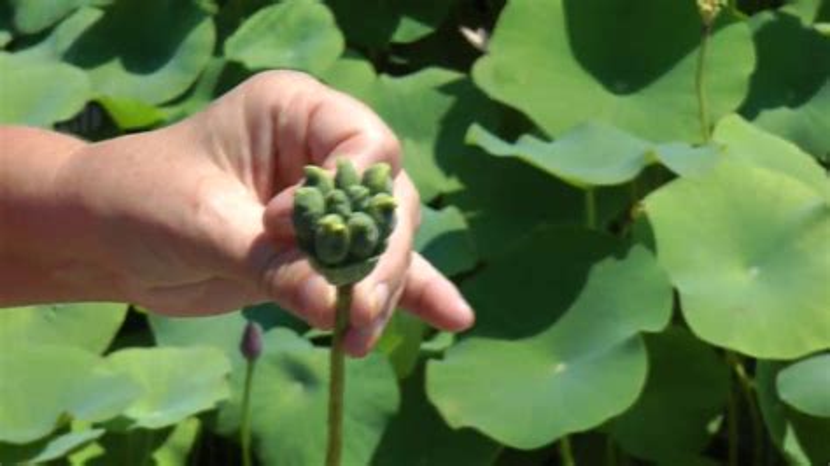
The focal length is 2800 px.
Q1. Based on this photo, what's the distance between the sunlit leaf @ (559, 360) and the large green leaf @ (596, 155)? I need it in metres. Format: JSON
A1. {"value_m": 0.27}

